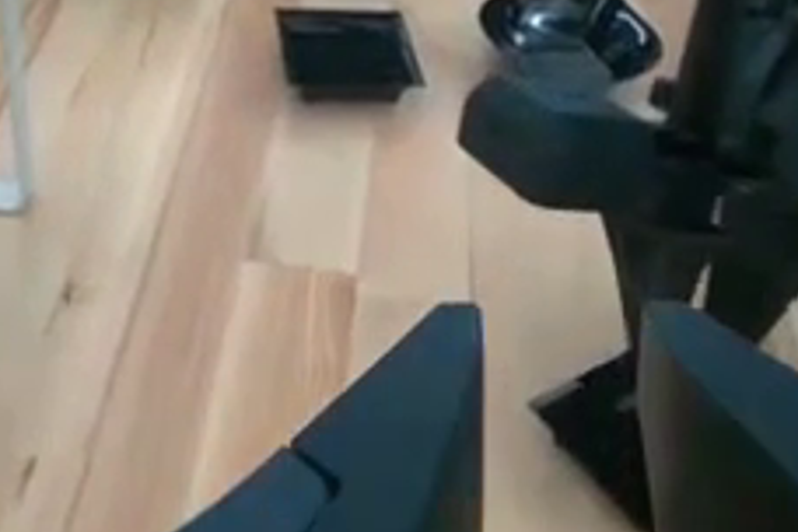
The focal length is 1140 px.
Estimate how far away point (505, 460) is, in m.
0.383
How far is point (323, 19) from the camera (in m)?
0.551
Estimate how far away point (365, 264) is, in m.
0.443
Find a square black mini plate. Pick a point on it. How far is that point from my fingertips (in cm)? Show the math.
Where the fingertips would meet: at (570, 364), depth ~ 11.0 cm
Square black mini plate: at (344, 47), depth ~ 53.6 cm
Forward = object depth - fingertip depth = 53.6 - 11.0 = 42.6 cm
Right of the fingertips ~ -6.7 cm
Down from the fingertips ~ -7.5 cm
Total distance = sqrt(forward**2 + right**2 + down**2) = sqrt(42.6**2 + (-6.7)**2 + (-7.5)**2) = 43.8 cm
